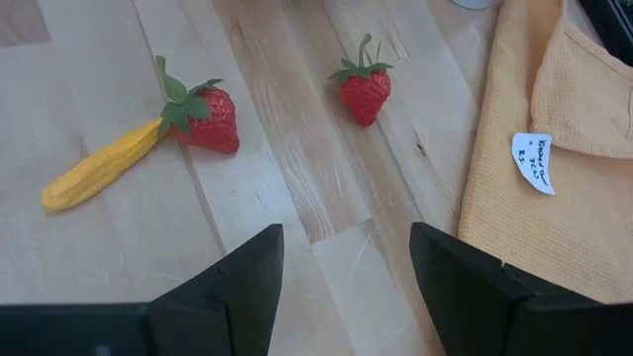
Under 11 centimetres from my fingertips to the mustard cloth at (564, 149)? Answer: no
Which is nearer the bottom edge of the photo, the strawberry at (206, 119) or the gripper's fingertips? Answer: the gripper's fingertips
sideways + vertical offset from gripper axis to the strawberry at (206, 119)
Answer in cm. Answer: left by 6.3; up by 3.0
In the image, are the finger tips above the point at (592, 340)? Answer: yes
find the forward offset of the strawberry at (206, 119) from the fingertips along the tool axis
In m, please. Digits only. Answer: 0.053
